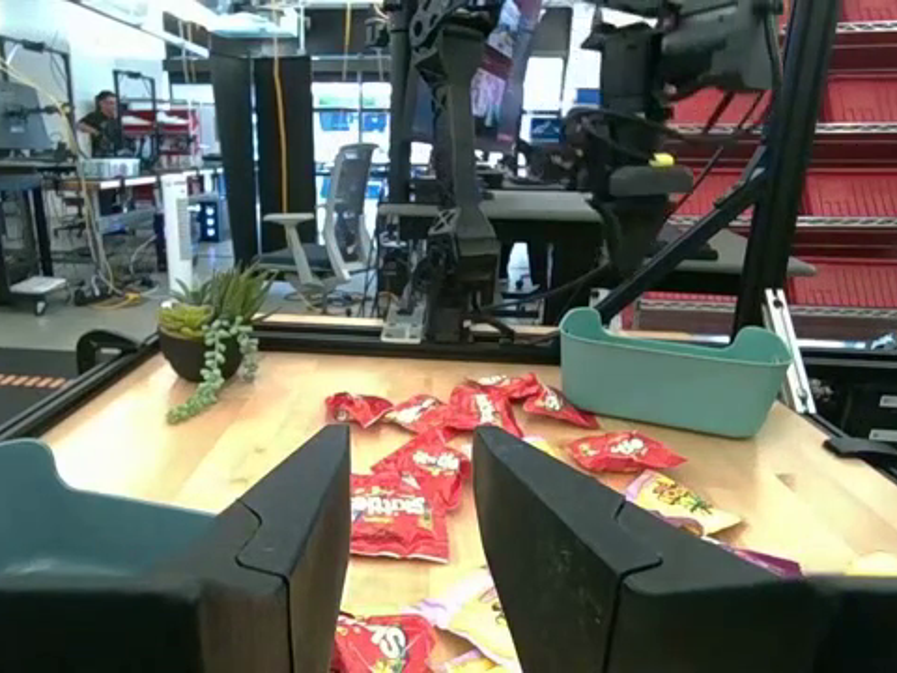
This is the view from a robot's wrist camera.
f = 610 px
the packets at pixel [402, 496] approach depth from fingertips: 25.7 cm
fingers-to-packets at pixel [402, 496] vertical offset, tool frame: 18.4 cm down
